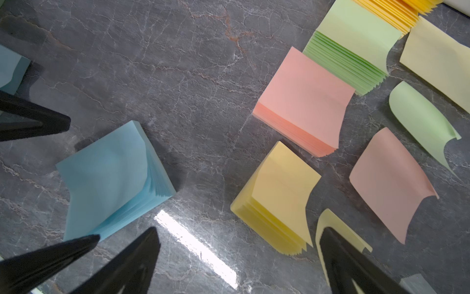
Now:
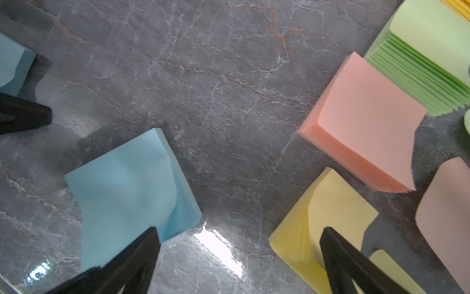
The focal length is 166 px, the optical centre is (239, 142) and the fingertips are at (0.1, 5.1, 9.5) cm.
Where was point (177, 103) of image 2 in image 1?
[150, 95]
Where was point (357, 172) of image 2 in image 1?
[301, 143]
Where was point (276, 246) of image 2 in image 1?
[238, 212]
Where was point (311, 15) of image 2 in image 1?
[259, 20]
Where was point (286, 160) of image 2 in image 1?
[243, 138]
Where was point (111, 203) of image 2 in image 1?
[95, 182]
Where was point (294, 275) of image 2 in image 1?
[254, 236]
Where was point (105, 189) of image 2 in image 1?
[91, 172]
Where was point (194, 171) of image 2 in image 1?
[165, 151]
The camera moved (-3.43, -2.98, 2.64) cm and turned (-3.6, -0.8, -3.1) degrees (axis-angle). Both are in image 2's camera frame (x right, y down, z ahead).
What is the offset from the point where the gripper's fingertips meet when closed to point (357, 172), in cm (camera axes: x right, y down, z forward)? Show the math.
Same point in image 1: (301, 143)
Lens distortion: small
With the camera's turn undone = (301, 143) rotated by (3.6, 0.8, 3.1) degrees = (304, 136)
Disparity in x = 304 − 357 = -53 px
Pixels from centre = 304 − 239 = 65 px
Depth = (focal length × move right − pixels from centre × move ahead) / disparity = (166 × (-3.43) − 65 × 2.64) / (-53) = (-569.38 − 171.6) / (-53) = -740.98 / (-53) = 14.0 cm
Right of the camera = (x − centre x) × depth / focal length = (357 − 239) × 14.0 / 166 = 10.0 cm
Down from the camera = (y − centre y) × depth / focal length = (172 − 142) × 14.0 / 166 = 2.5 cm
From the fingertips = (right, down, depth) − fingertips = (10.0, 2.5, 14.0) − (0.1, 5.1, 9.5) = (9.9, -2.6, 4.5) cm
Between the fingers? no
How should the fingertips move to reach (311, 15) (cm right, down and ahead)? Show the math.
Same point in image 1: (259, 20)
Lens distortion: small
With the camera's turn undone = (259, 20) rotated by (3.6, 0.8, 3.1) degrees = (270, 4)
Disparity in x = 270 − 311 = -41 px
Pixels from centre = 270 − 239 = 31 px
Depth = (focal length × move right − pixels from centre × move ahead) / disparity = (166 × (-3.43) − 31 × 2.64) / (-41) = (-569.38 − 81.84) / (-41) = -651.22 / (-41) = 15.9 cm
Right of the camera ≈ 6.9 cm
Down from the camera ≈ -11.4 cm
From the fingertips = (right, down, depth) − fingertips = (6.9, -11.4, 15.9) − (0.1, 5.1, 9.5) = (6.8, -16.5, 6.4) cm
Between the fingers? no
